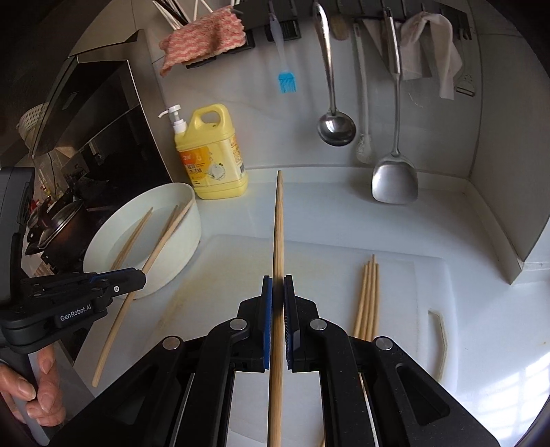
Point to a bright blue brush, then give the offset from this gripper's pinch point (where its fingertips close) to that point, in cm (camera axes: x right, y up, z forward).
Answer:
(287,81), offset (1.8, 29.6, 16.1)

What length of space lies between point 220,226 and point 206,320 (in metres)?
0.209

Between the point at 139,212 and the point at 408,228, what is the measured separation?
0.602 m

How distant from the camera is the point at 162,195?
0.460m

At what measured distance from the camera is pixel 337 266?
279mm

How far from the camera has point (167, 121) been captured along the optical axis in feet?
1.460

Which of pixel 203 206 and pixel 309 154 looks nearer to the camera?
pixel 309 154

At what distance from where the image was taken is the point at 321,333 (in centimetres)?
6.9

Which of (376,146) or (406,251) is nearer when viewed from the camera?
(406,251)

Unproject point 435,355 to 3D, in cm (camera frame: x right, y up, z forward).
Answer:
(18.0, -13.7, 15.9)

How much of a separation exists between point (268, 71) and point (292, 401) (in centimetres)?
52.5

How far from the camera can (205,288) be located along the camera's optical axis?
0.956 feet

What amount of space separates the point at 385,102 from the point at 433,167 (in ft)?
0.597

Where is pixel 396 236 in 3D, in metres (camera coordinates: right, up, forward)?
(0.198, -0.003, 0.308)

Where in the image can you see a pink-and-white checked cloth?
(203, 36)

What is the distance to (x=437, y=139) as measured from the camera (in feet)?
1.043

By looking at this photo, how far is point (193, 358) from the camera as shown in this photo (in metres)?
0.061

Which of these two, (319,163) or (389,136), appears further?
(319,163)

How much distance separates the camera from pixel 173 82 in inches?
14.88
